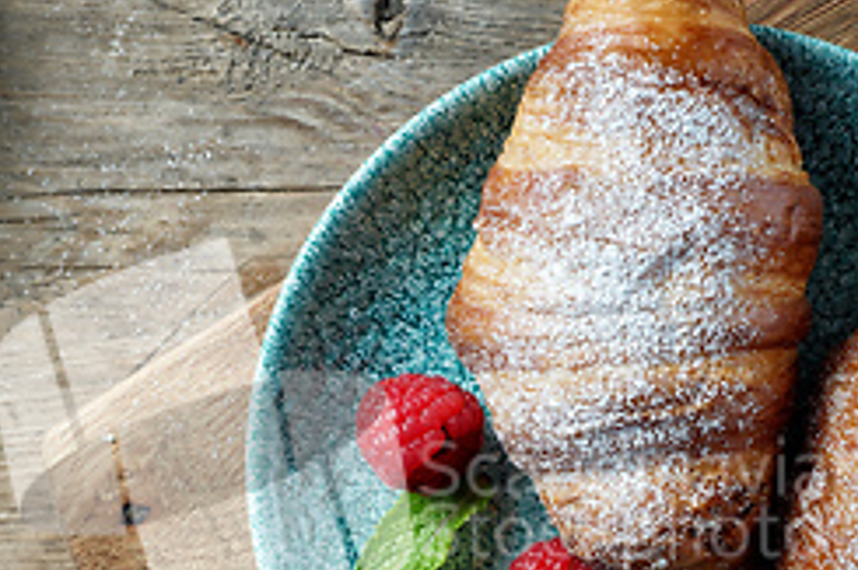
Query: 5 centimetres wide hole, the fresh raspberry at pixel (418, 431) pass or not
(Y/N)
Result: Y
Query: i need the depth for the fresh raspberry at pixel (418, 431)
Report lengths in centimeters. Round it.
Result: 31 centimetres
Query: Looking at this photo, what's the depth of the croissant with powdered sugar at pixel (646, 274)? Report lengths in centimeters. Round it.
Result: 28 centimetres
